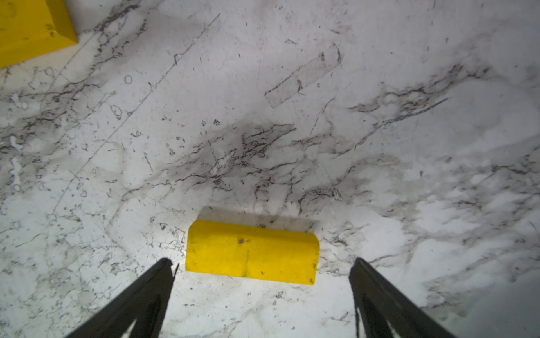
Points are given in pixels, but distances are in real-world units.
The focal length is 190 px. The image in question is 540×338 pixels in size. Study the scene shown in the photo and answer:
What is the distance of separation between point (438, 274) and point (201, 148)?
206 millimetres

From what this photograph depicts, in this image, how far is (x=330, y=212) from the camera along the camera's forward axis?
143 mm

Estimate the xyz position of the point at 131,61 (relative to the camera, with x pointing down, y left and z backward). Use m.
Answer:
(-0.066, 0.091, -0.130)

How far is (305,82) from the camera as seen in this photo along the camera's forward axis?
133 mm

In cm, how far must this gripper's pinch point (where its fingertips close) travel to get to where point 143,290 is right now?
5.2

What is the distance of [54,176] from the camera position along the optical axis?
13.8 centimetres

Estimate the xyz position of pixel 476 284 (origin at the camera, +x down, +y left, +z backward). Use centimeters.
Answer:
(8.9, -17.0, -15.1)

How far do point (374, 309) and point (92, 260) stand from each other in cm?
19.0

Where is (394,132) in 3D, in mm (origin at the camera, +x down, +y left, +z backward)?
(-22, -95, -137)

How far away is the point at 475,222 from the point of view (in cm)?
14.5

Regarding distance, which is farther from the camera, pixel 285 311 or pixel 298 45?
pixel 285 311

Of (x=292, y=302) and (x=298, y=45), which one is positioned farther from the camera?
(x=292, y=302)

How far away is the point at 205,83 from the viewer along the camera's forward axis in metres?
0.132

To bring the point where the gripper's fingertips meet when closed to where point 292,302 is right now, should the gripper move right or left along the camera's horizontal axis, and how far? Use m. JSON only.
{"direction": "right", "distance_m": 0.022}

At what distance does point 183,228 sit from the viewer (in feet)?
0.471

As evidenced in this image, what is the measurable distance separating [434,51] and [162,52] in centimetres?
18.9

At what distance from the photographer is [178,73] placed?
131 millimetres

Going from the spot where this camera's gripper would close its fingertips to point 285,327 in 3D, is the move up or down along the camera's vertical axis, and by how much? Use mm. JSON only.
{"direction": "down", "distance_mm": 72}

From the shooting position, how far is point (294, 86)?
133mm

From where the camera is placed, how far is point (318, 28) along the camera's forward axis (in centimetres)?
12.9

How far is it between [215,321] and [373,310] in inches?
4.88

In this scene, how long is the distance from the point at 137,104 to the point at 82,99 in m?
0.038

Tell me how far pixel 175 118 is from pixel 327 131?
109mm

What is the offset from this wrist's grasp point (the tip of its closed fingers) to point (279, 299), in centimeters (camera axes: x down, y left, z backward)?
(4.9, -1.2, -5.5)
